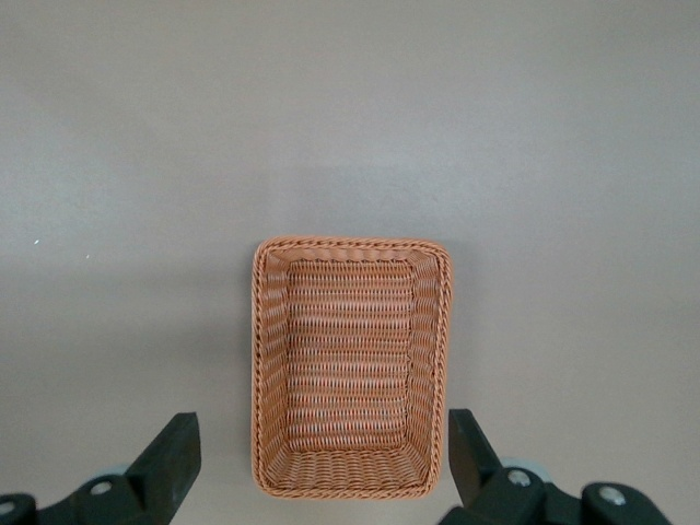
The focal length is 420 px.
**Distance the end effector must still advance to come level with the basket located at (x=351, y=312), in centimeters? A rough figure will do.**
~42 centimeters

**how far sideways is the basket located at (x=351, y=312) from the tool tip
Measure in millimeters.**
Right by 13 millimeters

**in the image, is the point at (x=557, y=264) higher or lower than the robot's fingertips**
Higher

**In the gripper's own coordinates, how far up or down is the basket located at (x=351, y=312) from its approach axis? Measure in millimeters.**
Down by 55 millimeters

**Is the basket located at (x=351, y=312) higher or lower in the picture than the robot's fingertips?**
Higher

